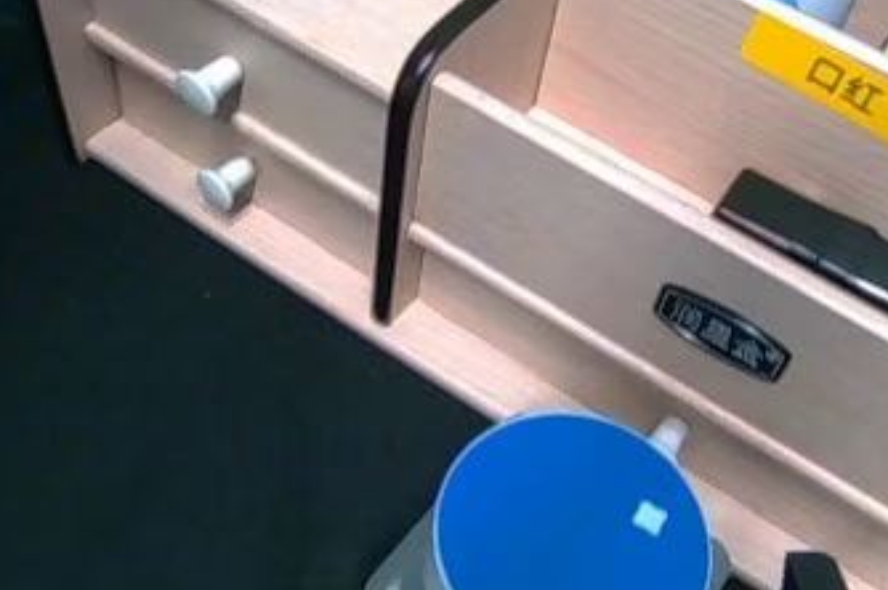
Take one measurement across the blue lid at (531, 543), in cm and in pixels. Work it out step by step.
Real size ≈ 5.2 cm
Endpoints: (434, 543), (708, 543)
Apparent size = 708 − 434 = 274 px
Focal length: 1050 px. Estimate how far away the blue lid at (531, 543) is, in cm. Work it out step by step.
Depth = focal length × real size ÷ apparent size = 1050 × 5.2 ÷ 274 = 19.9 cm
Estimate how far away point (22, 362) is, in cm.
26.2
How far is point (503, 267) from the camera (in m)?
0.246
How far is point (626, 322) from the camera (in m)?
0.234
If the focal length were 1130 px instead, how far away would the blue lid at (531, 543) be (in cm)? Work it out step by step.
Depth = focal length × real size ÷ apparent size = 1130 × 5.2 ÷ 274 = 21.4 cm
